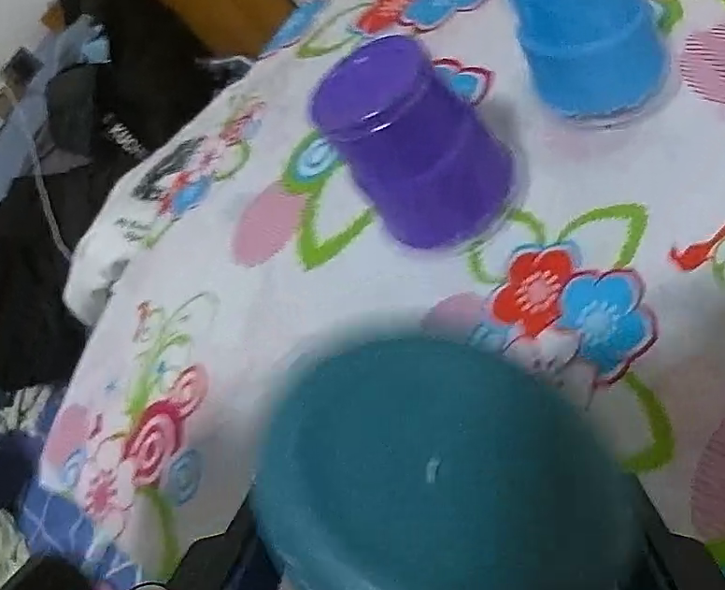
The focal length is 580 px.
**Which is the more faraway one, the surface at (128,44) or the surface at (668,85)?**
surface at (128,44)

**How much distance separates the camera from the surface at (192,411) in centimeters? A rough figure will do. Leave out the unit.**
30

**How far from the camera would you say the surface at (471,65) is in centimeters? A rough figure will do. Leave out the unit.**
31

